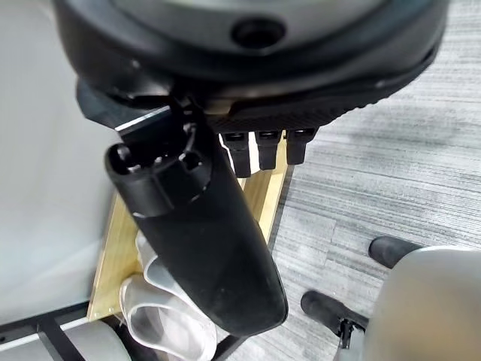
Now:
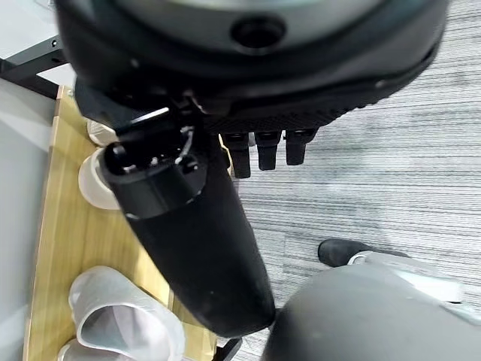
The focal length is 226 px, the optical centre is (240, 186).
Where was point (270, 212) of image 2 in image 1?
[324, 197]
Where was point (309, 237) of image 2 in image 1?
[362, 230]
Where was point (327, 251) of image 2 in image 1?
[380, 248]
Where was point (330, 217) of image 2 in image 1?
[391, 214]
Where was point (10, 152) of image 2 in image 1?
hidden
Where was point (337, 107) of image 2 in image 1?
on the gripper
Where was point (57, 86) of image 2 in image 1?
hidden
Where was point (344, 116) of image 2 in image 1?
[434, 106]
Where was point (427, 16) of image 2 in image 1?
on the gripper
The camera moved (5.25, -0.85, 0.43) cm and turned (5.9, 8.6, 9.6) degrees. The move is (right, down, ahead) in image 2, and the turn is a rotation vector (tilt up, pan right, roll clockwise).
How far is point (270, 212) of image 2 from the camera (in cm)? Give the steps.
In image 1: (324, 197)
Lens distortion: small
Corrected for the turn = (324, 197) rotated by (-5.9, -8.6, -9.6) degrees = (290, 209)
Disparity in x = 290 - 270 = 20 px
Pixels from centre = 290 - 240 = 50 px
Depth = (focal length · move right - pixels from centre · move ahead) / disparity = (226 · 5.25 - 50 · 0.43) / 20 = (1186.5 - 21.5) / 20 = 1165 / 20 = 58.2 cm
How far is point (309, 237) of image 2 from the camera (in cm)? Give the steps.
In image 1: (362, 230)
Lens distortion: small
Corrected for the turn = (362, 230) rotated by (-5.9, -8.6, -9.6) degrees = (330, 233)
Disparity in x = 330 - 309 = 21 px
Pixels from centre = 330 - 240 = 90 px
Depth = (focal length · move right - pixels from centre · move ahead) / disparity = (226 · 5.25 - 90 · 0.43) / 21 = (1186.5 - 38.7) / 21 = 1147.8 / 21 = 54.7 cm
